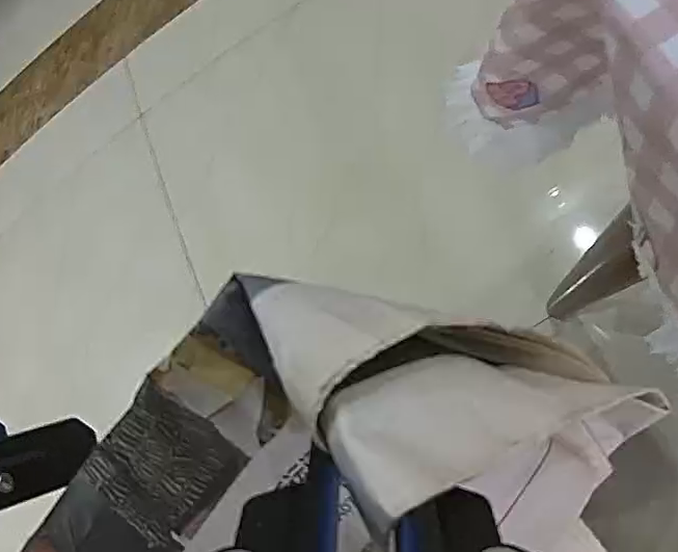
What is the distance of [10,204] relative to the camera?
139.2 centimetres

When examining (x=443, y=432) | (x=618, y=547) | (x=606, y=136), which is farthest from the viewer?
(x=606, y=136)

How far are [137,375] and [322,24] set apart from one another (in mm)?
740

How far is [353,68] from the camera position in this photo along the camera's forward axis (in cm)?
110.3

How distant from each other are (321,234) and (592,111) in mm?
720

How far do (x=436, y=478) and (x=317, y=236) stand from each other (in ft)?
3.115

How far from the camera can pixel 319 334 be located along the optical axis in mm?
113

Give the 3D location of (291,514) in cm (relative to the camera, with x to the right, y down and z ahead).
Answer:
(-0.7, 3.6, 9.3)

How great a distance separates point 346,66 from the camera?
111.1cm

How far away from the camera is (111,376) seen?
1131 millimetres

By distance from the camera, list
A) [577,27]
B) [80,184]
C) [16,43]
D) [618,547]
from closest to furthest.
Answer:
[577,27]
[618,547]
[80,184]
[16,43]

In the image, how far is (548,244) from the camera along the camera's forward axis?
2.920 ft

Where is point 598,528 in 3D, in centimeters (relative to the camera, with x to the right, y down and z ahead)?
(34.6, 33.9, 76.0)

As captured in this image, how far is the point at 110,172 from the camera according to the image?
1.272 metres

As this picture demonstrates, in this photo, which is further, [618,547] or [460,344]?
[618,547]

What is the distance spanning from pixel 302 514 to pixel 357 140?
1.001 m

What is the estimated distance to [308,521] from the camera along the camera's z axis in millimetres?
91

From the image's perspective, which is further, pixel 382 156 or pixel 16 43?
pixel 16 43

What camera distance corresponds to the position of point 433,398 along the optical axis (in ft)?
0.356

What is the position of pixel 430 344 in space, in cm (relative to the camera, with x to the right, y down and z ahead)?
(1.7, 1.3, 11.8)

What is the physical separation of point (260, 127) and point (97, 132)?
0.437 m

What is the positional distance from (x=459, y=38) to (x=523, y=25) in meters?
0.827

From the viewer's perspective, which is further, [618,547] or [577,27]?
[618,547]
